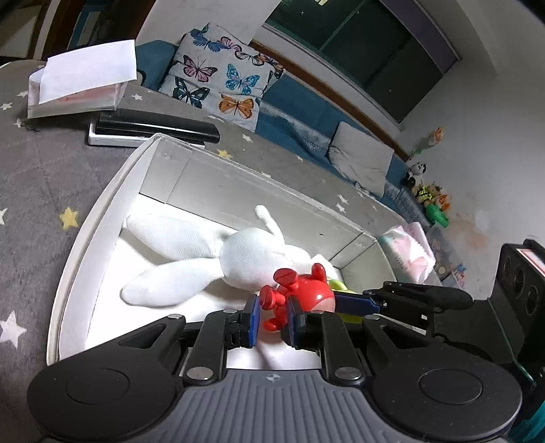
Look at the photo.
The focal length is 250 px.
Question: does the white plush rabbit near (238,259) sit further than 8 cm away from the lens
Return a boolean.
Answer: true

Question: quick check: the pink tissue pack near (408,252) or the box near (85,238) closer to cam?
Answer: the box

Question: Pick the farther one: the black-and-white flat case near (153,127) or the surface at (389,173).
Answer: the surface at (389,173)

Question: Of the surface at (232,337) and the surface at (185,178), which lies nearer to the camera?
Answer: the surface at (232,337)

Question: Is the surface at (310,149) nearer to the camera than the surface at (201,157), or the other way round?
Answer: the surface at (201,157)

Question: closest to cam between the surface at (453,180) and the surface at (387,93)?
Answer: the surface at (453,180)

